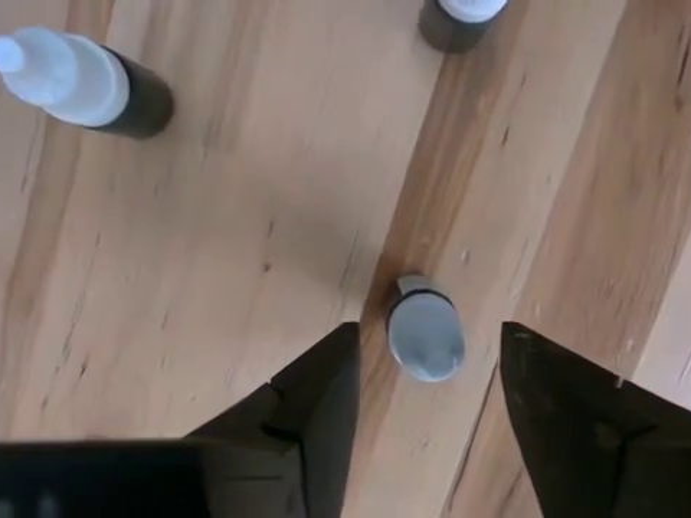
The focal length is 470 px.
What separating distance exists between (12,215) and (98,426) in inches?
2.59

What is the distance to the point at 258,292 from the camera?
0.14m

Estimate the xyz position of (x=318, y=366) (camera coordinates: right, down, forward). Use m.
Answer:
(-0.004, 0.019, 0.082)

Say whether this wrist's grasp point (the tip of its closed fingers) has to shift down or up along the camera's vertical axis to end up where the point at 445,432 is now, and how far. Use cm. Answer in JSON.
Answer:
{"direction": "down", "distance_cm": 3.5}

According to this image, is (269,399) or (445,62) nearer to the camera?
(269,399)

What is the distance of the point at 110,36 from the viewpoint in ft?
0.43

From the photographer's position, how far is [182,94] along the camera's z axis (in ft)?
0.43

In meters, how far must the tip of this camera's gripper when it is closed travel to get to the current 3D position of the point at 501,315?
0.04

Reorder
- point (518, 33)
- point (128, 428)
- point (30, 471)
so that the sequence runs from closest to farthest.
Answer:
point (30, 471) → point (518, 33) → point (128, 428)

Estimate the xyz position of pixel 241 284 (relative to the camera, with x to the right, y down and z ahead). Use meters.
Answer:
(-0.030, 0.007, 0.139)

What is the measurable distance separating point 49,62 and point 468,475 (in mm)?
151

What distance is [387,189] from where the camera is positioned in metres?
0.13

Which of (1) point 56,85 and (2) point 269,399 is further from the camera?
(1) point 56,85

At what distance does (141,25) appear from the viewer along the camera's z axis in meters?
0.13

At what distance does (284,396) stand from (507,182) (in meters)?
0.09

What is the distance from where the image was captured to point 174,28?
13.0cm

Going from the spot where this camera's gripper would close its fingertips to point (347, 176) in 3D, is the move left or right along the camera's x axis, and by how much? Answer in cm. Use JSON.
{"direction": "left", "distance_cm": 2.1}

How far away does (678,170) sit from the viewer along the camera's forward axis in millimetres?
129

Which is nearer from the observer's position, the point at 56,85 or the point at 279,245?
the point at 56,85

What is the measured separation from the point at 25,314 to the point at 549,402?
143mm

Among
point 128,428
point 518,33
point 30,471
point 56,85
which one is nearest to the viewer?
point 30,471

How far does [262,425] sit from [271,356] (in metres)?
0.08

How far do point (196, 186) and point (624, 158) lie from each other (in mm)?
124

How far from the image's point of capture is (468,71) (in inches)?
5.05

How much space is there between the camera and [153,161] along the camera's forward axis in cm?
13.5

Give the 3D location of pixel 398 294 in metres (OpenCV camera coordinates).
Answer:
(0.016, 0.010, 0.137)

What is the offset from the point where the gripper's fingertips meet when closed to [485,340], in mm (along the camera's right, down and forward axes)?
(21, 6, 31)
